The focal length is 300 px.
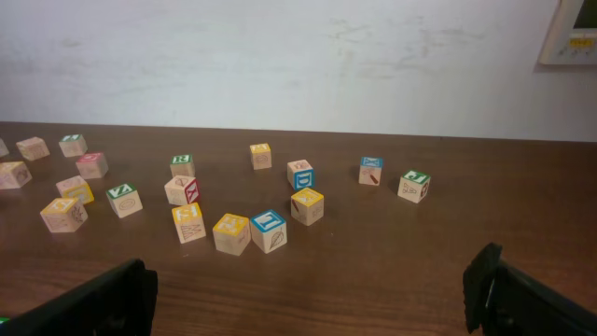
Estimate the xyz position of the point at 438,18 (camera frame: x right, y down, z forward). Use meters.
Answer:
(0.244, -0.254, 0.513)

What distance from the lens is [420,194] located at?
1.352 feet

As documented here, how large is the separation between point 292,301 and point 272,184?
8.26 inches

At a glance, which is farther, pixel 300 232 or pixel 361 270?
pixel 300 232

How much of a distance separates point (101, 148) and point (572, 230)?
0.754 metres

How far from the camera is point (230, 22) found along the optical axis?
555mm

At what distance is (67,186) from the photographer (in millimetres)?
411

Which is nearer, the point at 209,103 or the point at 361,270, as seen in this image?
the point at 361,270

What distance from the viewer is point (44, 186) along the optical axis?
470 millimetres

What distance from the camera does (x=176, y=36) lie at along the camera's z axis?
0.579m

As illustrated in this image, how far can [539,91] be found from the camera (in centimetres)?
55.1

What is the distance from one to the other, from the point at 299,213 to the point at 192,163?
0.678ft

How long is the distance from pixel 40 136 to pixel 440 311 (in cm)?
79.5

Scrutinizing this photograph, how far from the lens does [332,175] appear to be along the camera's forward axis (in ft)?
1.594

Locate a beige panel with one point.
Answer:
(570, 34)

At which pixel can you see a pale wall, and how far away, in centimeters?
(279, 56), 57.4 centimeters

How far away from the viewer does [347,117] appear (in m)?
0.617

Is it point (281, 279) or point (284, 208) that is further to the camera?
point (284, 208)

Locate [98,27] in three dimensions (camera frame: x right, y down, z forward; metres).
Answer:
(-0.386, -0.273, 0.586)
